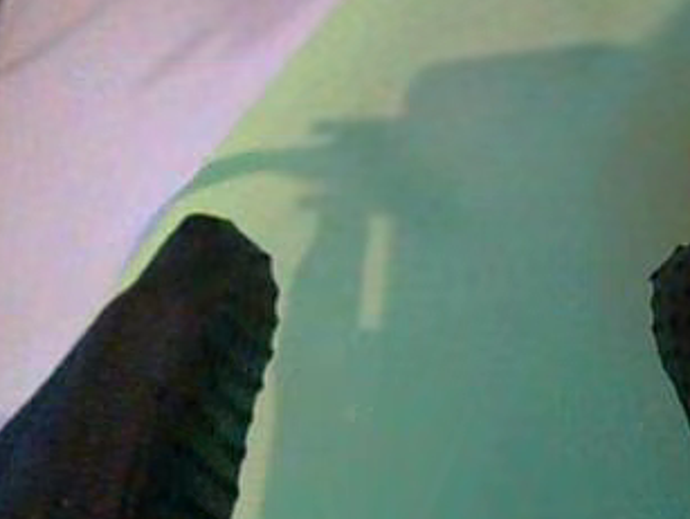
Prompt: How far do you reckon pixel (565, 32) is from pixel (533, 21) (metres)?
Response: My estimate is 0.011 m.

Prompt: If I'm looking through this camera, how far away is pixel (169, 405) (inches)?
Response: 2.8 in or so.

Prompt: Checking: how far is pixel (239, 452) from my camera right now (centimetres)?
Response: It's roughly 8.7 cm from the lens.

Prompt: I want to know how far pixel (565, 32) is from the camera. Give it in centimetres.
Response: Roughly 17.9 cm from the viewpoint.

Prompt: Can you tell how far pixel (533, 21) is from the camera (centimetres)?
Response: Around 18.7 cm.

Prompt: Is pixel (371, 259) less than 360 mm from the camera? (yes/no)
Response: yes

